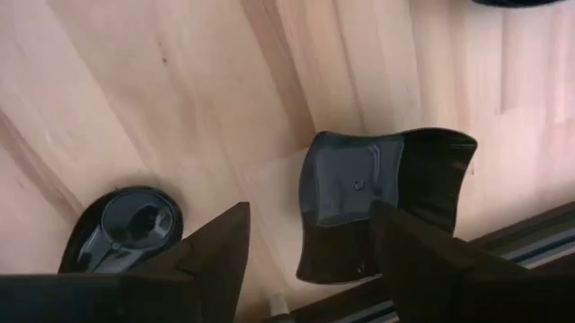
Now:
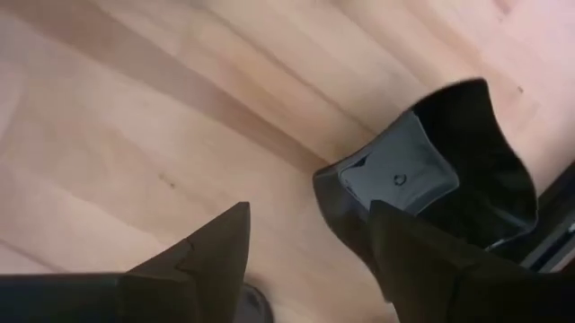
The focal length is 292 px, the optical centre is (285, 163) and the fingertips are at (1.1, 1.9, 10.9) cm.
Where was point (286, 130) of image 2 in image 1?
[304, 84]
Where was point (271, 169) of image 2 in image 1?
[267, 108]
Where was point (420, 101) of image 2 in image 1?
[418, 130]
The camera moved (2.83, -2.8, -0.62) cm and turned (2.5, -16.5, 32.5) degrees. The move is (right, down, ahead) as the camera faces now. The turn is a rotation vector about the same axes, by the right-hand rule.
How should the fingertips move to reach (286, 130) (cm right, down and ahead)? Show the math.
In image 1: (304, 84)
Lens distortion: small
Without the rotation = (304, 84) rotated by (-2.5, 16.5, -32.5) degrees = (342, 73)
Disparity in y = 73 − 130 = -57 px
Pixels from centre = 73 − 163 = -90 px
Depth = (focal length × move down − pixels from centre × move ahead) / disparity = (292 × (-2.8) − (-90) × (-0.62)) / (-57) = (-817.6 − 55.8) / (-57) = -873.4 / (-57) = 15.3 cm
Right of the camera = (x − centre x) × depth / focal length = (286 − 285) × 15.3 / 292 = 0.1 cm
Down from the camera = (y − centre y) × depth / focal length = (130 − 163) × 15.3 / 292 = -1.7 cm
From the fingertips = (right, down, depth) − fingertips = (0.1, -1.7, 15.3) − (1.1, 1.9, 10.9) = (-1.0, -3.6, 4.4) cm
Between the fingers? no
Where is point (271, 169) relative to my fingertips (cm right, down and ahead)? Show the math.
In image 1: (267, 108)
Lens distortion: small
Without the rotation = (267, 108) rotated by (-2.5, 16.5, -32.5) degrees = (324, 115)
Disparity in y = 115 − 169 = -54 px
Pixels from centre = 115 − 163 = -48 px
Depth = (focal length × move down − pixels from centre × move ahead) / disparity = (292 × (-2.8) − (-48) × (-0.62)) / (-54) = (-817.6 − 29.76) / (-54) = -847.36 / (-54) = 15.7 cm
Right of the camera = (x − centre x) × depth / focal length = (271 − 285) × 15.7 / 292 = -0.8 cm
Down from the camera = (y − centre y) × depth / focal length = (169 − 163) × 15.7 / 292 = 0.3 cm
From the fingertips = (right, down, depth) − fingertips = (-0.8, 0.3, 15.7) − (1.1, 1.9, 10.9) = (-1.9, -1.6, 4.8) cm
Between the fingers? no
